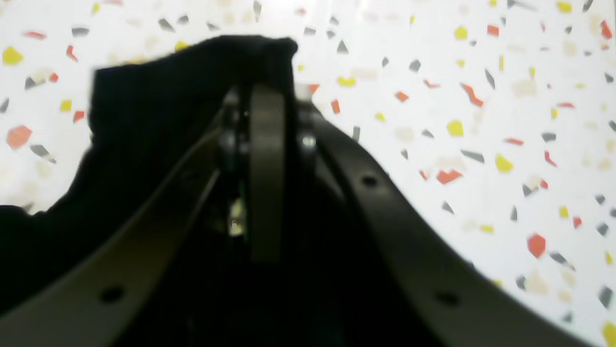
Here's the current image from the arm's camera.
Input: Assess if the spot at <593, 33> is at a larger distance from the camera than the spot at <610, 311>. Answer in JSON.
Output: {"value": true}
Input: Assess if the spot at <373, 193> is at a larger distance from the camera than the spot at <350, 83>. Answer in JSON.
Output: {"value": false}
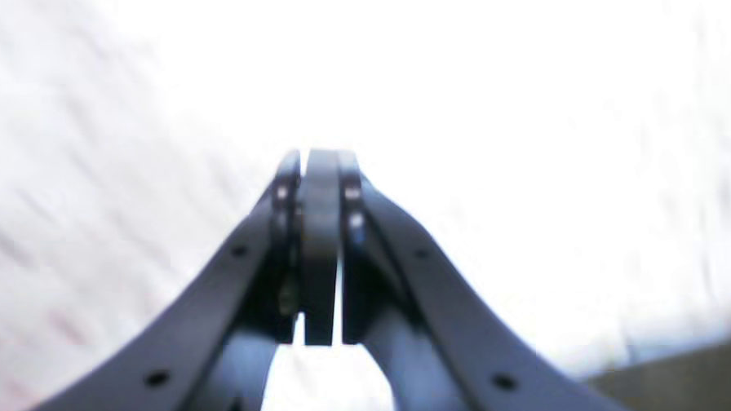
Input: Assess if the spot at <411, 287> is at a larger distance from the camera than the spot at <671, 162>. Answer in JSON.
Output: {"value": false}
Input: Assess if the spot at <637, 357> is at a larger distance from the camera than the spot at <114, 274>. Answer in JSON.
Output: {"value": true}
